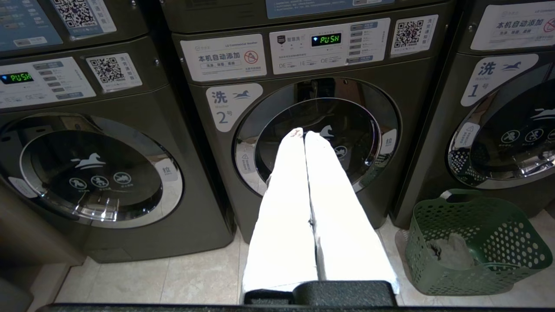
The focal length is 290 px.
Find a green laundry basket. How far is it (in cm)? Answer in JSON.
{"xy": [477, 242], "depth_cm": 123.7}
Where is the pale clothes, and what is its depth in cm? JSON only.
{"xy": [450, 253], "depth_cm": 114.5}
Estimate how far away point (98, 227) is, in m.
1.129
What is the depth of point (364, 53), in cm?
71.4
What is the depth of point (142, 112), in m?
0.791
